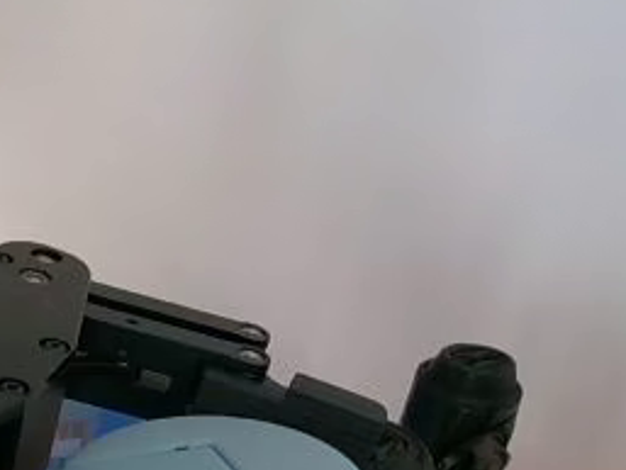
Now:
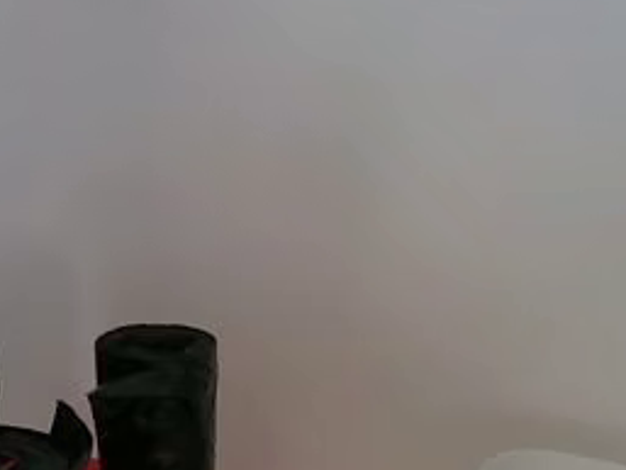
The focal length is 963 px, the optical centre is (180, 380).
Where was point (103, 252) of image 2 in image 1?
[591, 305]
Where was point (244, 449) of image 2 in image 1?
out of view
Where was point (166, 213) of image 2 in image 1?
out of view
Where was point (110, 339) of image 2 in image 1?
out of view
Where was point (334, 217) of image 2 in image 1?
out of view
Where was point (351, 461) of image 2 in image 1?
out of view
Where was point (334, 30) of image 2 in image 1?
out of view
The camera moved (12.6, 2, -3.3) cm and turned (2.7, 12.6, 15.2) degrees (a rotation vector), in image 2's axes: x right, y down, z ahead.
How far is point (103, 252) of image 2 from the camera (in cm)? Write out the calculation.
Match in image 1: (591, 305)
Lens distortion: small
With the camera's turn undone = (591, 305) rotated by (-2.7, -12.6, -15.2) degrees = (334, 282)
Parallax in x = 334 − 103 = 231 px
Pixels from centre = 334 − 180 = 154 px
Depth = (focal length × move right − pixels from centre × move ahead) / parallax = (963 × 12.6 − 154 × (-3.3)) / 231 = (12133.8 − (-508.2)) / 231 = 12642 / 231 = 54.7 cm
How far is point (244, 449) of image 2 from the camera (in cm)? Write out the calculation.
Match in image 1: out of view, so can't triangulate
Depth by eye ≈ 55.0 cm
